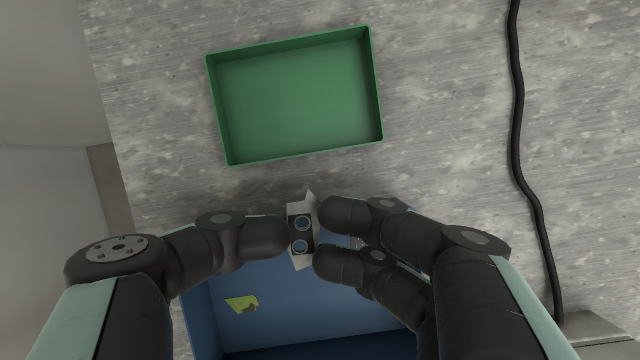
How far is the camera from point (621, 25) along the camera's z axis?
191 mm

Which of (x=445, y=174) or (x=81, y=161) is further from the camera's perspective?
(x=81, y=161)

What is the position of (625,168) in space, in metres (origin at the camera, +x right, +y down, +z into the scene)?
(0.269, -0.010, 0.204)

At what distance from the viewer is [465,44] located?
194 millimetres

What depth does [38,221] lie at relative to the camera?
0.783 metres

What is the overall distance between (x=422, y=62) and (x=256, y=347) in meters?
0.305

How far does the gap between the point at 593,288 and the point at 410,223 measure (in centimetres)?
25.9

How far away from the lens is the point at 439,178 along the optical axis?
0.682 ft

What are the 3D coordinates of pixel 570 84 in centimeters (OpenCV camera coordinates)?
(21.2, -8.1, 19.7)

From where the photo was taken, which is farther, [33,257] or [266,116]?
[33,257]

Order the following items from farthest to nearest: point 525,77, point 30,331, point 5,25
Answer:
point 30,331 → point 5,25 → point 525,77

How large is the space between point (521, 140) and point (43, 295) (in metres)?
1.292

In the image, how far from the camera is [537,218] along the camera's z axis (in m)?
0.206

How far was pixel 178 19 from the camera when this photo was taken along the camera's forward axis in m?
0.195

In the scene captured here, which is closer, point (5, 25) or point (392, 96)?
point (392, 96)

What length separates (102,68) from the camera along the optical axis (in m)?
0.201

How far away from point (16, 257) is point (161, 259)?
1103 mm

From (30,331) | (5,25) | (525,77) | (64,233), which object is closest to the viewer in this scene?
(525,77)

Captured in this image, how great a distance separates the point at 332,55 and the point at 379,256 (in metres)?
0.163

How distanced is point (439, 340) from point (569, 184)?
0.806 ft

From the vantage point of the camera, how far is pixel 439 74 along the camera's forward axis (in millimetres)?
197

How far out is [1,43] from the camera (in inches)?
10.79

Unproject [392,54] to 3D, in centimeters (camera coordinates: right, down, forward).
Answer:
(6.1, -10.6, 19.6)
